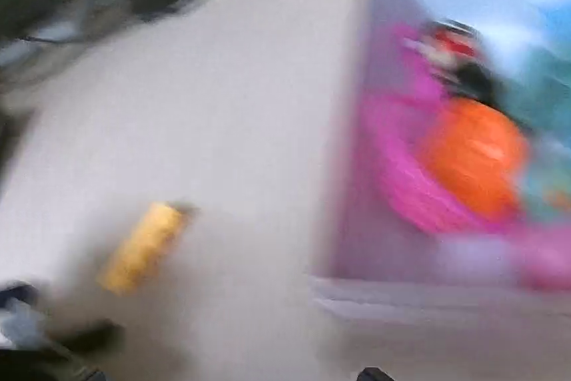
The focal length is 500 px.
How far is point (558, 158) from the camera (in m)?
0.192
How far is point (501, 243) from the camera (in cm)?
19.4
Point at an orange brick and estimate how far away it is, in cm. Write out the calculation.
Location: (146, 246)
Endpoints: (111, 291), (176, 207)
Size in pixels = √((176 - 111)² + (291 - 207)²) = 106 px
Physical size ≈ 6.5 cm
Distance = focal length · physical size / size in pixels = 500 · 6.5 / 106 = 30.7 cm
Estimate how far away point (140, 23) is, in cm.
43.8
